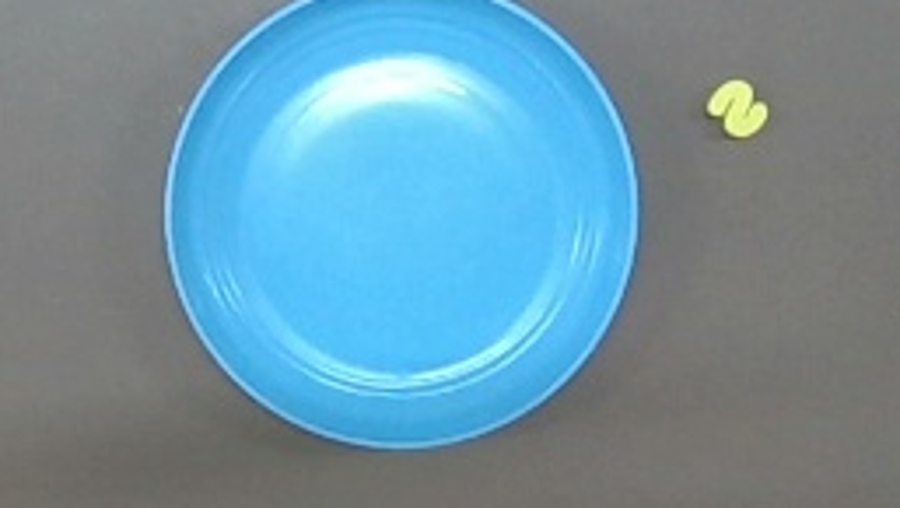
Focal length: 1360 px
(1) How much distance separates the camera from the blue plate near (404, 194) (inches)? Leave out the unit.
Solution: 22.8
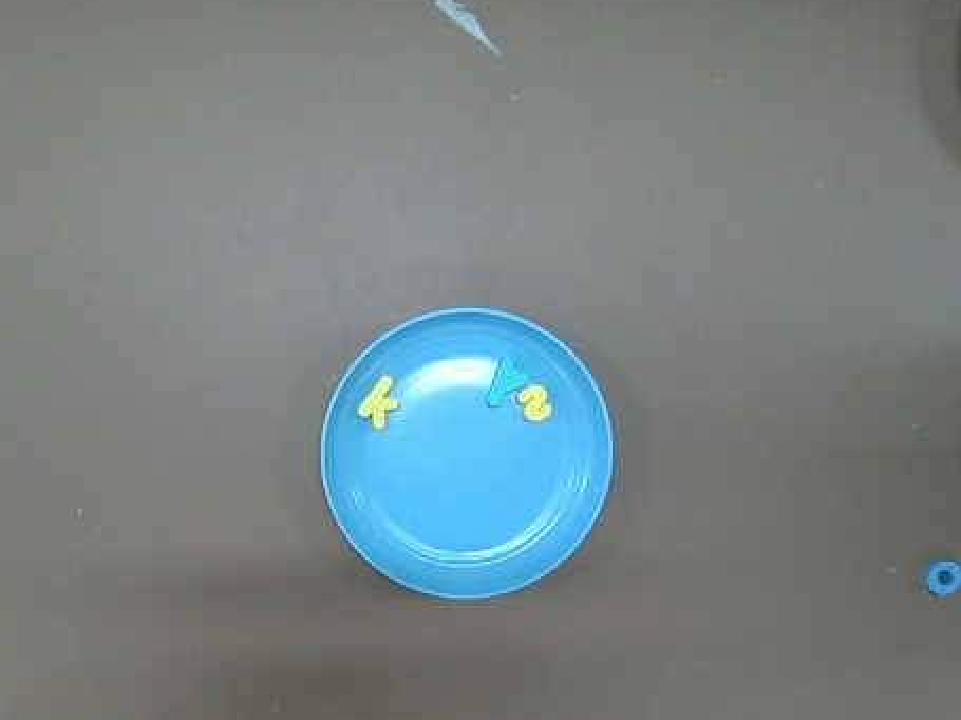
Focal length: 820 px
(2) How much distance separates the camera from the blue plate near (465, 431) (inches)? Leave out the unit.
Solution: 22.3
